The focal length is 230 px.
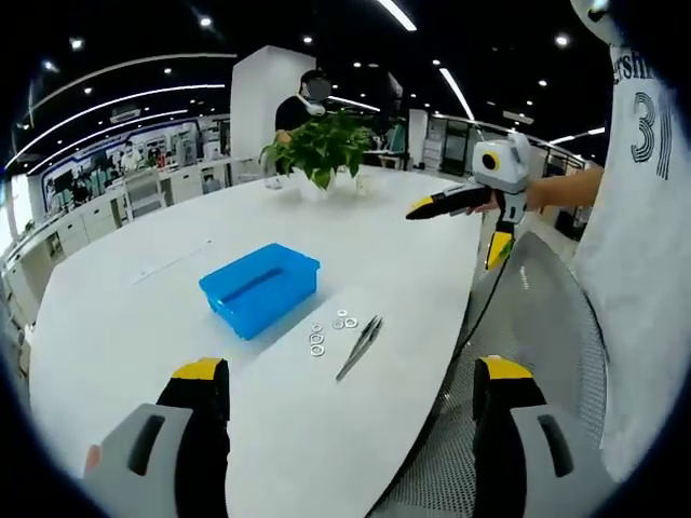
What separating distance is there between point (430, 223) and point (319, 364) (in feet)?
1.933

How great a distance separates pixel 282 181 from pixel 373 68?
12.268 feet

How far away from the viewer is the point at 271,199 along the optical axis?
855 millimetres

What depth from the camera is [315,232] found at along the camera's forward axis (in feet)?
1.915

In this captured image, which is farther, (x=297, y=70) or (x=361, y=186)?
(x=297, y=70)

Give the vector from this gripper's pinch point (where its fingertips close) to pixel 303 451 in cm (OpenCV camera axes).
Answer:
(-4.5, 12.3, 4.2)

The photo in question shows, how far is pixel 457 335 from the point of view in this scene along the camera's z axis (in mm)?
297

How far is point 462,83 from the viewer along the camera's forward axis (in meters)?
3.069

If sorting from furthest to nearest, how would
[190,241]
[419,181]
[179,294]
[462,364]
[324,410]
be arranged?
1. [419,181]
2. [190,241]
3. [179,294]
4. [462,364]
5. [324,410]

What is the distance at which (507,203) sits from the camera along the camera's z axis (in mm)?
234

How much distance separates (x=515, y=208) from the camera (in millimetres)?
232

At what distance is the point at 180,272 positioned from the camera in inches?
15.41

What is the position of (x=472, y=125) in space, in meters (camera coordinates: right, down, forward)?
(3.236, -3.529, 4.513)

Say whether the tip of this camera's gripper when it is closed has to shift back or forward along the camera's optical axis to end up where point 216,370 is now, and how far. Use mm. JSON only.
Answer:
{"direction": "back", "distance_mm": 33}

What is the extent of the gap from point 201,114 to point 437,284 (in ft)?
18.069

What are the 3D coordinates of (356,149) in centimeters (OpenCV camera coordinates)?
(3.0, -37.8, 70.6)

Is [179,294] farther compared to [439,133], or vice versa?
[439,133]

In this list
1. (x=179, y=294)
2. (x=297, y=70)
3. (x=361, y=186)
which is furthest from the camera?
(x=297, y=70)

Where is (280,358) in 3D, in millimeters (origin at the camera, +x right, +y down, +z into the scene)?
(-84, 121, 256)

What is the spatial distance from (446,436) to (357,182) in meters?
0.902

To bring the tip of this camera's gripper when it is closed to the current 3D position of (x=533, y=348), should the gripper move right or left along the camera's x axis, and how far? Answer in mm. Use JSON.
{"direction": "right", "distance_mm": 230}

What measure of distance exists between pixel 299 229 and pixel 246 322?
37.7 cm

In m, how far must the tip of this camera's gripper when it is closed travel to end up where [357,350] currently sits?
0.172

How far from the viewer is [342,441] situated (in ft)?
0.559

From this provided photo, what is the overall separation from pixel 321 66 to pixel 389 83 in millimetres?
2654

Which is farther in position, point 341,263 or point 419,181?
point 419,181

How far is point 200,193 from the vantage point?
85.52 inches
